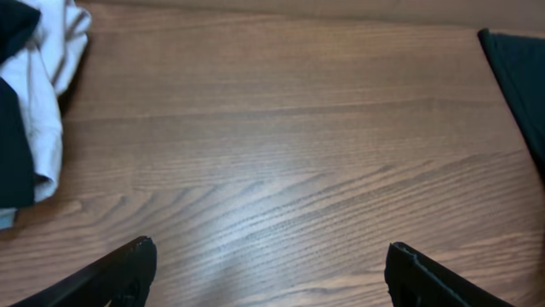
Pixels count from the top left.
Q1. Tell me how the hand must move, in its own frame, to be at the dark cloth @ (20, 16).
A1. left 8.0 inches, then up 2.9 inches, then forward 6.9 inches

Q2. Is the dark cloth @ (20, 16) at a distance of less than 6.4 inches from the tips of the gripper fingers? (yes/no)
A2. no

